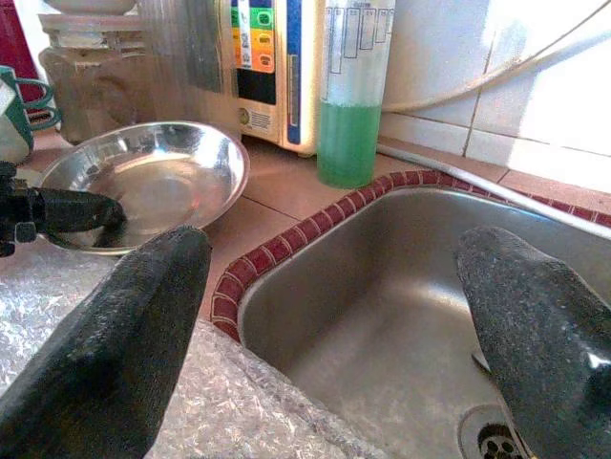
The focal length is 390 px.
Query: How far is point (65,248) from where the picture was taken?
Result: 23.6 cm
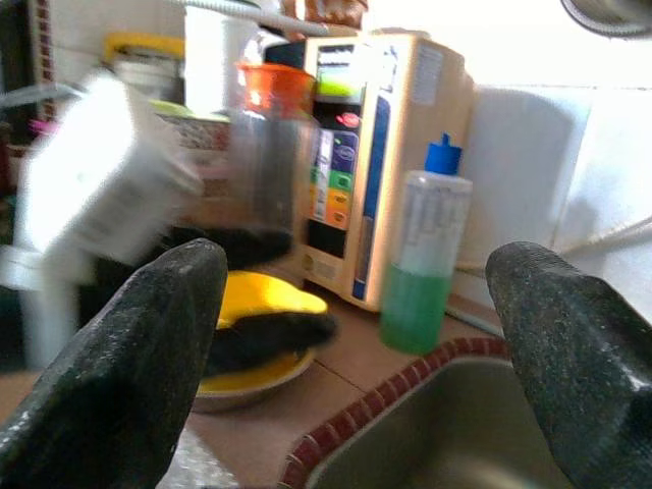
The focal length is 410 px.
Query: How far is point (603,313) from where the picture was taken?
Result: 6.6 cm
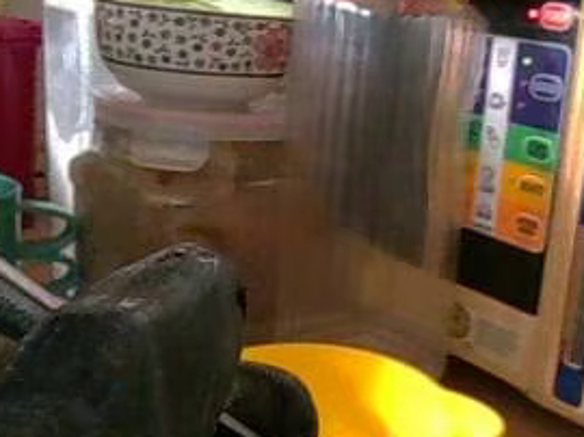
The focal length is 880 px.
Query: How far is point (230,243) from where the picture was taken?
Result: 44.8 cm
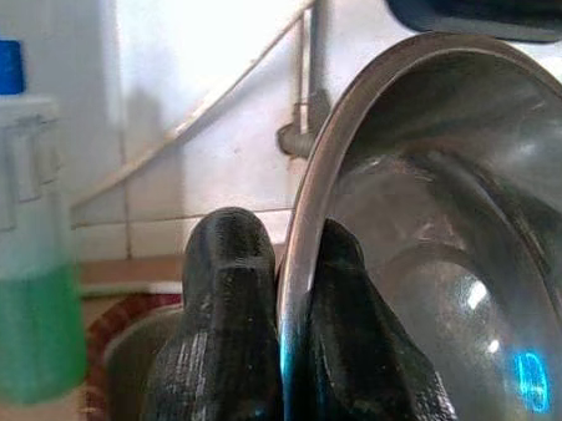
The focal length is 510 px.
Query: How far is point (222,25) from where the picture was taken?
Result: 43.3 cm
